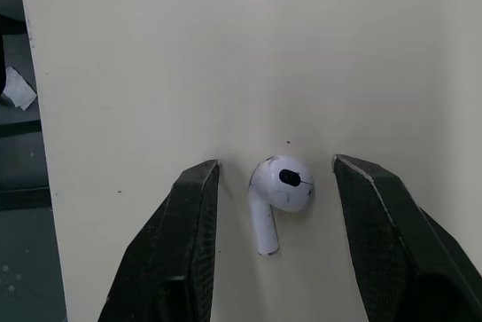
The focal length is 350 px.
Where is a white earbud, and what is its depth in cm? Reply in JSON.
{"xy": [281, 184], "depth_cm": 9.8}
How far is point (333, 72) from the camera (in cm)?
10.1
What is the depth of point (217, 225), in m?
0.11
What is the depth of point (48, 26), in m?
0.11
